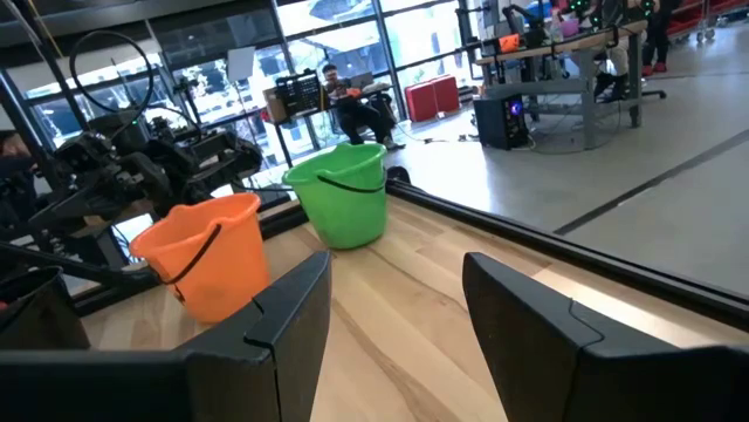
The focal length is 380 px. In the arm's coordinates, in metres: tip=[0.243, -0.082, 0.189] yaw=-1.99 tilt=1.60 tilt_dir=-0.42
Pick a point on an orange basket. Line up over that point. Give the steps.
Orange basket: at (201, 246)
Where the gripper would land: below the image
Gap right in the image ≈ -0.231 m
Gap up in the image ≈ 0.295 m
Image right, in the arm's axes = (cos(yaw), sin(yaw)) = (cos(-1.99), sin(-1.99)) = (-0.407, -0.913)
Image up, in the arm's axes = (-sin(yaw), cos(yaw)) = (0.913, -0.407)
Move = gap right * image right + gap up * image up = -0.231 * (-0.407, -0.913) + 0.295 * (0.913, -0.407) = (0.363, 0.091) m
New position = tip + move = (0.243, -0.082) + (0.363, 0.091) = (0.606, 0.009) m
Length of the move = sqrt(0.363^2 + 0.091^2) = 0.374 m
Lined up to begin with (within 0.02 m)? 0.374 >= 0.02, so no
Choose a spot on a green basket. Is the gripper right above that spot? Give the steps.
Green basket: at (336, 182)
Where the gripper would land: below the image
Gap right in the image ≈ -0.081 m
Gap up in the image ≈ 0.410 m
Image right, in the arm's axes = (cos(yaw), sin(yaw)) = (cos(-1.99), sin(-1.99)) = (-0.407, -0.913)
Image up, in the arm's axes = (-sin(yaw), cos(yaw)) = (0.913, -0.407)
Move = gap right * image right + gap up * image up = -0.081 * (-0.407, -0.913) + 0.410 * (0.913, -0.407) = (0.407, -0.093) m
New position = tip + move = (0.243, -0.082) + (0.407, -0.093) = (0.650, -0.175) m
Length of the move = sqrt(0.407^2 + (-0.093)^2) = 0.417 m
Lined up (within 0.02 m)? 0.417 >= 0.02, so no
